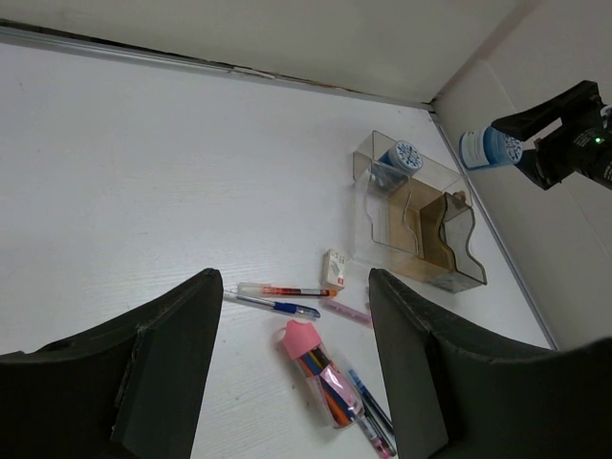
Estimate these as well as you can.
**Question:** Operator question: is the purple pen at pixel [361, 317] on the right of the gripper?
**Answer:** yes

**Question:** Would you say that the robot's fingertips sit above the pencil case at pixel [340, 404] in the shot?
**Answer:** Yes.

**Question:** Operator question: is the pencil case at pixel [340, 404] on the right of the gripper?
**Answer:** yes

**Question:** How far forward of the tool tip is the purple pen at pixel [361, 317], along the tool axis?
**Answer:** 16.1 cm ahead.

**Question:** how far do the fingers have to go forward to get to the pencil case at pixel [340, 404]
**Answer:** I'd say 3.4 cm.

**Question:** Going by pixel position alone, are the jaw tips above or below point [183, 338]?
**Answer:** In the image, the jaw tips are above point [183, 338].

